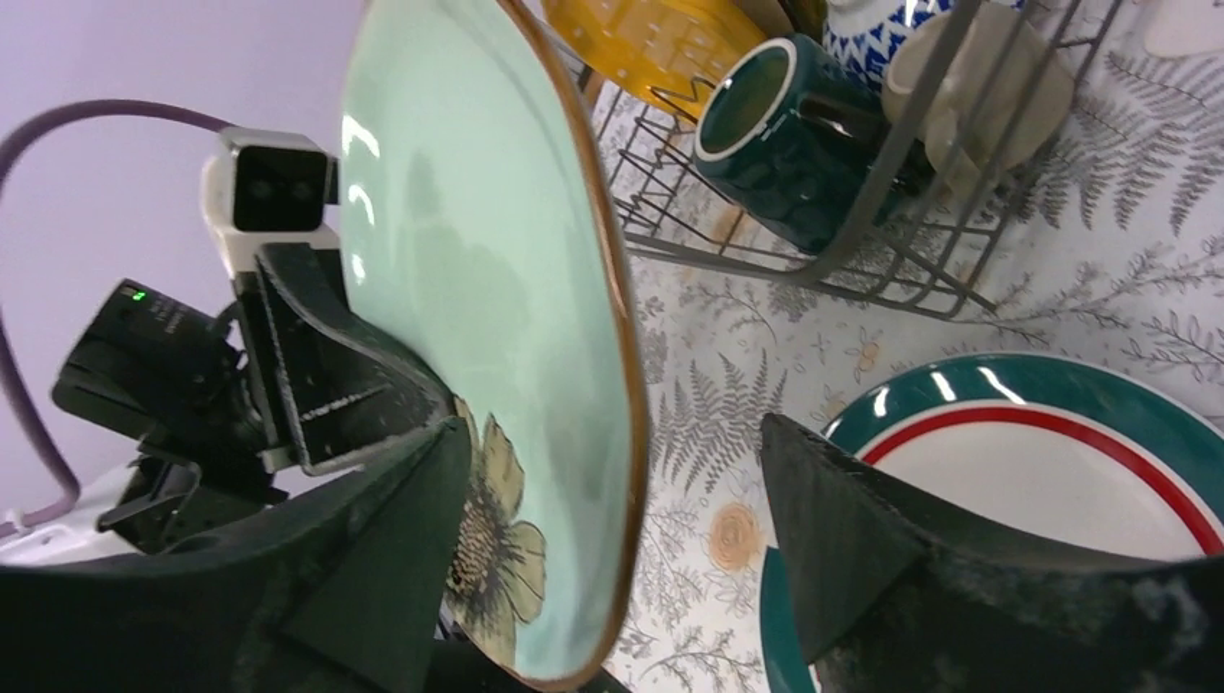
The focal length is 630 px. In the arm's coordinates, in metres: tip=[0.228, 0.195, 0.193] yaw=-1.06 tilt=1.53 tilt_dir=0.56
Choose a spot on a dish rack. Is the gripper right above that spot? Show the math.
Dish rack: pixel (911, 285)
Where the gripper would land: (614, 430)
Gap right in the picture: about 0.001 m
Gap up in the picture: about 0.141 m
Picture right, in the arm's axes = (cos(yaw), sin(yaw)) = (cos(-1.06), sin(-1.06)) = (0.489, -0.872)
Picture up, in the arm's axes = (-sin(yaw), cos(yaw)) = (0.872, 0.489)
Move = gap right * picture right + gap up * picture up = 0.001 * (0.489, -0.872) + 0.141 * (0.872, 0.489) = (0.123, 0.068) m
New position = tip + move = (0.228, 0.195) + (0.123, 0.068) = (0.351, 0.263) m
Distance to move = sqrt(0.123^2 + 0.068^2) = 0.141 m
Lined up (within 0.02 m)? 0.141 >= 0.02, so no
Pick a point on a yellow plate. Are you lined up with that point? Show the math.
Yellow plate: pixel (660, 44)
Where the gripper would land: (614, 430)
Gap right in the picture: about -0.059 m (measured in the arm's xy plane; from this camera angle, the point appears right of the landing spot)
Gap up in the picture: about 0.363 m
Picture right, in the arm's axes = (cos(yaw), sin(yaw)) = (cos(-1.06), sin(-1.06)) = (0.489, -0.872)
Picture up, in the arm's axes = (-sin(yaw), cos(yaw)) = (0.872, 0.489)
Move = gap right * picture right + gap up * picture up = -0.059 * (0.489, -0.872) + 0.363 * (0.872, 0.489) = (0.288, 0.229) m
New position = tip + move = (0.228, 0.195) + (0.288, 0.229) = (0.516, 0.424) m
Distance to move = sqrt(0.288^2 + 0.229^2) = 0.368 m
Lined up (within 0.02 m)? 0.368 >= 0.02, so no
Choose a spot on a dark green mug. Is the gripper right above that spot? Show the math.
Dark green mug: pixel (793, 126)
Where the gripper would land: (614, 430)
Gap right in the picture: about 0.015 m
Gap up in the picture: about 0.181 m
Picture right, in the arm's axes = (cos(yaw), sin(yaw)) = (cos(-1.06), sin(-1.06)) = (0.489, -0.872)
Picture up, in the arm's axes = (-sin(yaw), cos(yaw)) = (0.872, 0.489)
Move = gap right * picture right + gap up * picture up = 0.015 * (0.489, -0.872) + 0.181 * (0.872, 0.489) = (0.165, 0.075) m
New position = tip + move = (0.228, 0.195) + (0.165, 0.075) = (0.393, 0.270) m
Distance to move = sqrt(0.165^2 + 0.075^2) = 0.181 m
Lined up (within 0.02 m)? 0.181 >= 0.02, so no
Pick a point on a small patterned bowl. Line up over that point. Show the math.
Small patterned bowl: pixel (869, 39)
Where the gripper would land: (614, 430)
Gap right in the picture: about 0.048 m
Gap up in the picture: about 0.249 m
Picture right, in the arm's axes = (cos(yaw), sin(yaw)) = (cos(-1.06), sin(-1.06)) = (0.489, -0.872)
Picture up, in the arm's axes = (-sin(yaw), cos(yaw)) = (0.872, 0.489)
Move = gap right * picture right + gap up * picture up = 0.048 * (0.489, -0.872) + 0.249 * (0.872, 0.489) = (0.241, 0.080) m
New position = tip + move = (0.228, 0.195) + (0.241, 0.080) = (0.469, 0.275) m
Distance to move = sqrt(0.241^2 + 0.080^2) = 0.254 m
Lined up already (within 0.02 m)? 0.254 >= 0.02, so no
